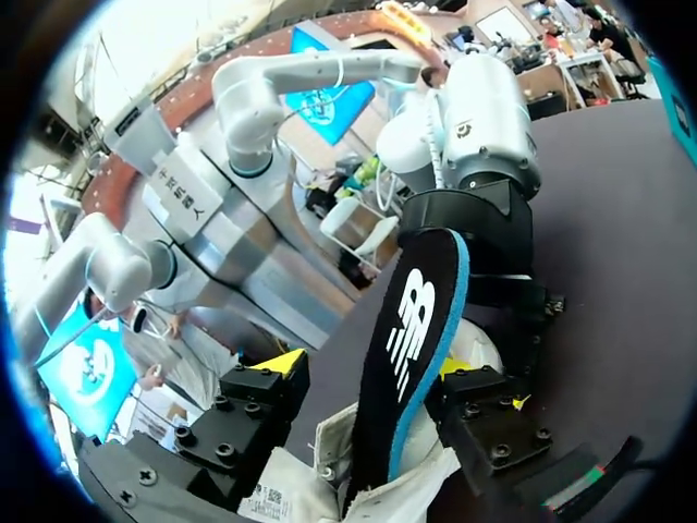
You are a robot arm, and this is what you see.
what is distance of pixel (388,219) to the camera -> Its depth is about 184.8 cm.
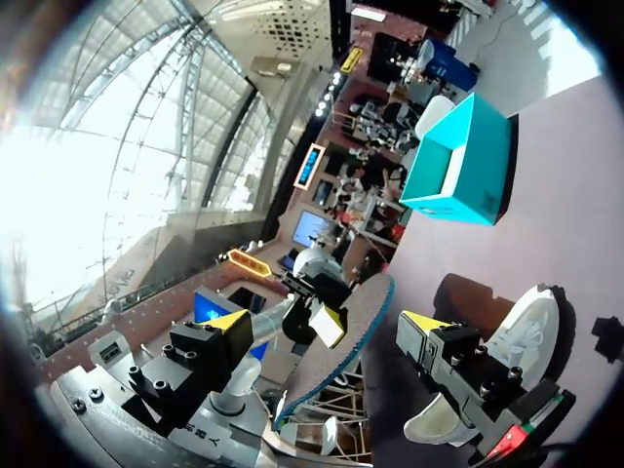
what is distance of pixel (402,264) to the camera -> Its depth is about 81.2 cm.
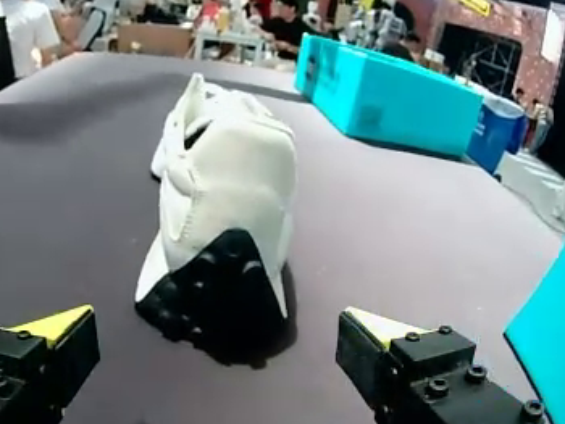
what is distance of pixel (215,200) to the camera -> Its depth is about 14.2 cm.
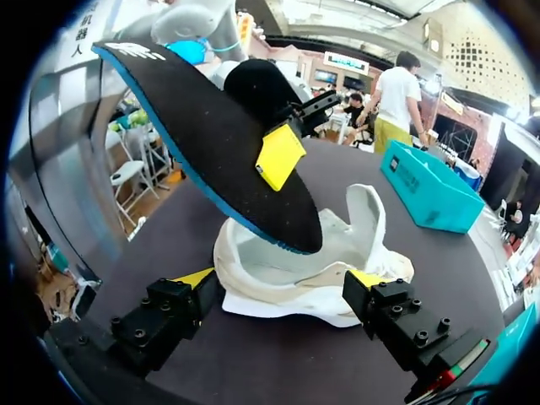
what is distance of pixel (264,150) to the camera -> Its depth is about 10.6 cm.
